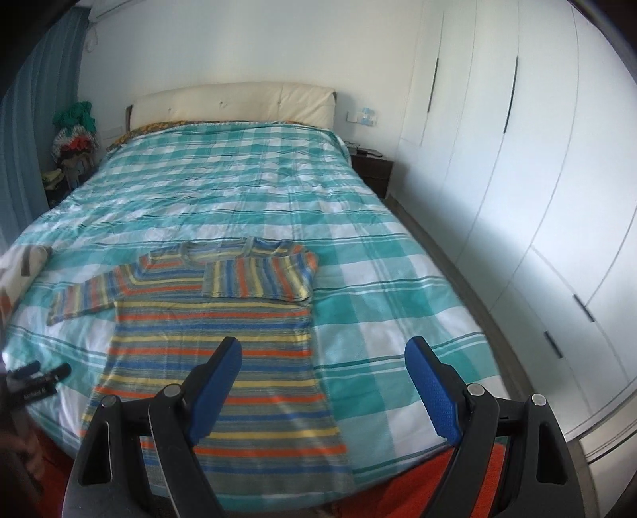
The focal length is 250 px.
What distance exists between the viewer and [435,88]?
1265mm

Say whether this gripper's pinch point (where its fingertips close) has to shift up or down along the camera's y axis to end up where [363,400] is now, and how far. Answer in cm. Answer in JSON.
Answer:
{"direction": "down", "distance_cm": 13.8}

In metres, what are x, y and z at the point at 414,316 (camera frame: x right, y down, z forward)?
(0.178, 0.081, 0.442)

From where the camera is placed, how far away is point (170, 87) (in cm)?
122.7

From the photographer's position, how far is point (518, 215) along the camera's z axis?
0.834 meters

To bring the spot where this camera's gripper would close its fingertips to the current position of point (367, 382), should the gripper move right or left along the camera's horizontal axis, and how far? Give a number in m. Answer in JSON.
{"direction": "right", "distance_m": 0.065}

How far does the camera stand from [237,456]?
222 millimetres

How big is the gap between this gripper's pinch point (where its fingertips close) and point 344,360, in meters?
0.251

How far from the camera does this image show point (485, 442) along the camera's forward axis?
46 mm

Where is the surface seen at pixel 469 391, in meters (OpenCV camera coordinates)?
(0.053, 0.042, 0.069)

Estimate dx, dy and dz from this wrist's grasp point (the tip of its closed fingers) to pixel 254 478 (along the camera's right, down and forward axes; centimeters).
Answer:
(-7.8, 20.0, 7.3)

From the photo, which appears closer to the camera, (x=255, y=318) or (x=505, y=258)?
(x=255, y=318)

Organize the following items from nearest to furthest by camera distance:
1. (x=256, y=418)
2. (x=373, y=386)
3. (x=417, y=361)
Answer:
(x=417, y=361) → (x=256, y=418) → (x=373, y=386)

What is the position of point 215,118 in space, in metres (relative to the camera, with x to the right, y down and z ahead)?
(-0.738, -1.078, 1.343)

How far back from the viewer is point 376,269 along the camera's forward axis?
21.10 inches

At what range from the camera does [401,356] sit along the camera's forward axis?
37.0cm

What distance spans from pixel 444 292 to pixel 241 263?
44.2 centimetres

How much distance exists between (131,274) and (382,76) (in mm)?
2160

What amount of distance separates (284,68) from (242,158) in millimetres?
933

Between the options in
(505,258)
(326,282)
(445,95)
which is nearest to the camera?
(326,282)

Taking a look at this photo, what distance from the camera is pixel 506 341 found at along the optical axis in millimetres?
940

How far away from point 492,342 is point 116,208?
175.6 centimetres

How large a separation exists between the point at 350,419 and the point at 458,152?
1.532 metres

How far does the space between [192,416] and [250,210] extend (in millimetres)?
712

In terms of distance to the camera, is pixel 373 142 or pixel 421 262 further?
pixel 373 142

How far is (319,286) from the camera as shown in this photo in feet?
1.593

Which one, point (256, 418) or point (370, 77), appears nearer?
point (256, 418)
